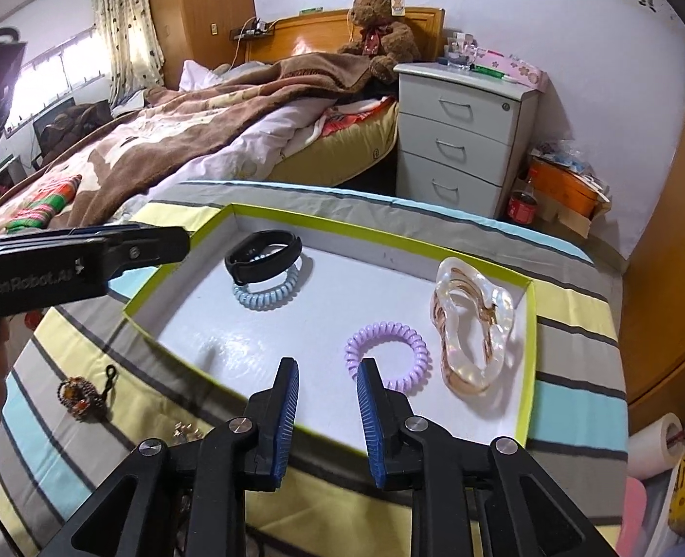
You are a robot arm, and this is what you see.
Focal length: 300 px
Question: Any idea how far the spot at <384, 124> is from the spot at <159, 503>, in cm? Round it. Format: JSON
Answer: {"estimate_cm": 103}

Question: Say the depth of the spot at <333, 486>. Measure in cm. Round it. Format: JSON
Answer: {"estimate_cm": 14}

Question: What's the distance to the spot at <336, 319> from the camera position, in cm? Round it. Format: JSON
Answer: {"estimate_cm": 21}

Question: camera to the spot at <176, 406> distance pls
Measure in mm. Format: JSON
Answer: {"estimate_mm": 168}

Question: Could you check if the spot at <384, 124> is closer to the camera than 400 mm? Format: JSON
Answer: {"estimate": false}

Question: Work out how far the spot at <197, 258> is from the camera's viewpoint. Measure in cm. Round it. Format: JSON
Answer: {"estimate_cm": 25}

